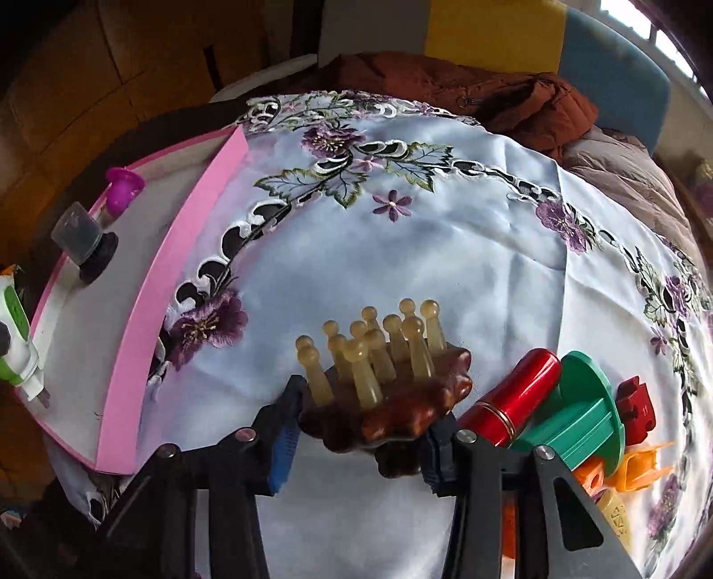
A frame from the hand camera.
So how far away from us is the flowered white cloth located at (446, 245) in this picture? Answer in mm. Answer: 163mm
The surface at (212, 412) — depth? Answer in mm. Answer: 117mm
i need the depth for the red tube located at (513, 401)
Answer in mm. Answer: 99mm
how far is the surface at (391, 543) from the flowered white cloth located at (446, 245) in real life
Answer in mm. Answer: 169mm
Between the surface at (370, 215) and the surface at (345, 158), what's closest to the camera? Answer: the surface at (370, 215)
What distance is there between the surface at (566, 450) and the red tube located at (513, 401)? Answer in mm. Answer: 35mm
